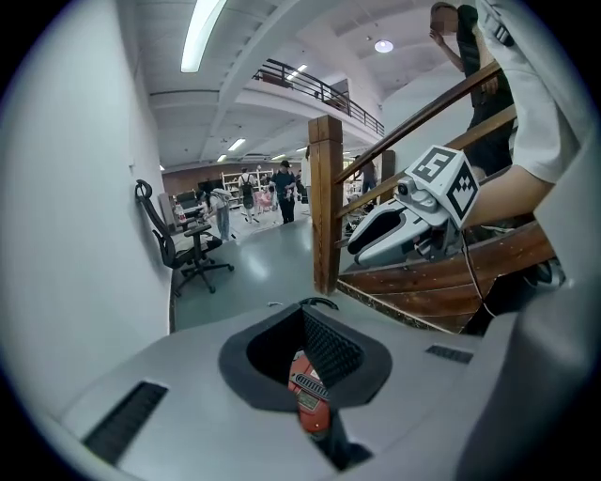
- Is the spot at 193,122 less than 160 centimeters away from where the picture was taken?
- no
- Need depth of the spot at 191,270 from the camera. A rough figure will do.
- around 138 centimeters
- Which sits further from the lens, the spot at 362,199 or the spot at 319,294?
- the spot at 319,294
- Is the spot at 293,113 nearer the camera than the spot at 319,124, or is it the reverse?
- the spot at 319,124
